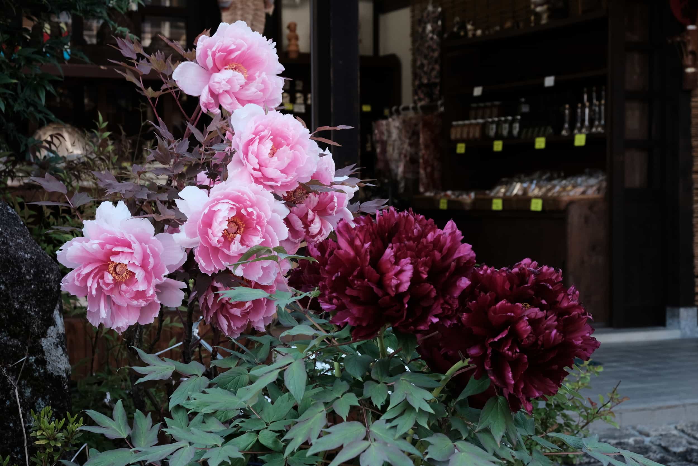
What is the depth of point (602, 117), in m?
5.86
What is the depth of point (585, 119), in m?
5.94
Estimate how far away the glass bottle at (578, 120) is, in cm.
599.6
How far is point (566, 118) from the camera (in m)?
6.09
